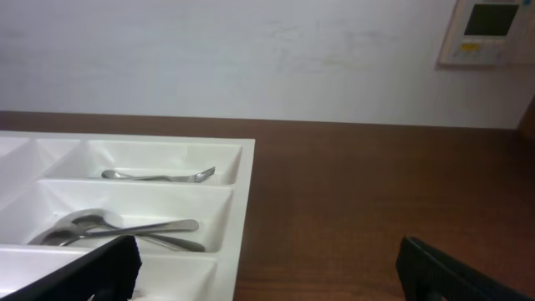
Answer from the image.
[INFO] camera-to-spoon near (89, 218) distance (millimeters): 327
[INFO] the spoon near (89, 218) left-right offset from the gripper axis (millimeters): 215 to the left
